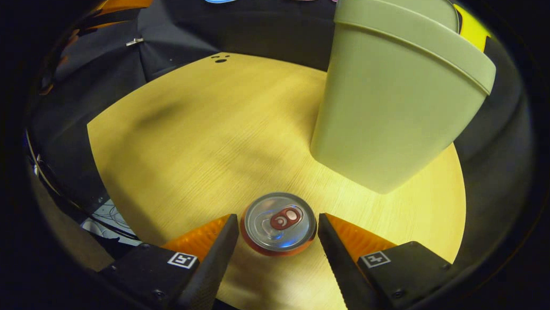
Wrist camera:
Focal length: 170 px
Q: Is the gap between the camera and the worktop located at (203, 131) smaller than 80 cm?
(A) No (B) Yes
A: B
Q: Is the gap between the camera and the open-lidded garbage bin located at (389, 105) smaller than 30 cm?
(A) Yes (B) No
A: A
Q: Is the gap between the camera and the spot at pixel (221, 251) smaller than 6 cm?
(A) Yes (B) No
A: B
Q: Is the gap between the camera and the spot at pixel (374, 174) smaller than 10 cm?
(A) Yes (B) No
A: B
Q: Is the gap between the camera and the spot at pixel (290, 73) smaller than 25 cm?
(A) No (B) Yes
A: A
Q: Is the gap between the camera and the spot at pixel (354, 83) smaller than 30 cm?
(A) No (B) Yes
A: B
